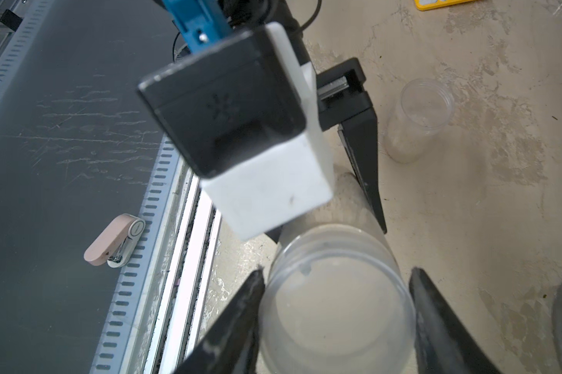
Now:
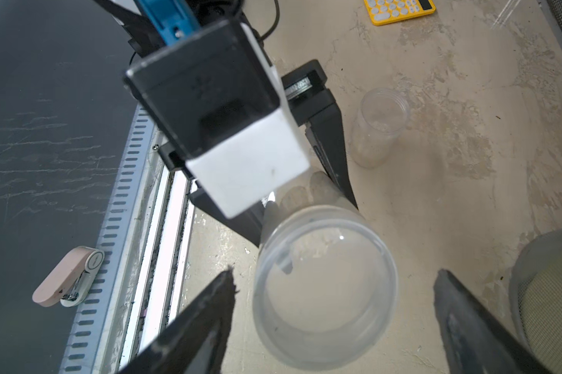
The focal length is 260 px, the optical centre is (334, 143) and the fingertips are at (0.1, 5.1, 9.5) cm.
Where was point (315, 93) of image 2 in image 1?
[351, 94]
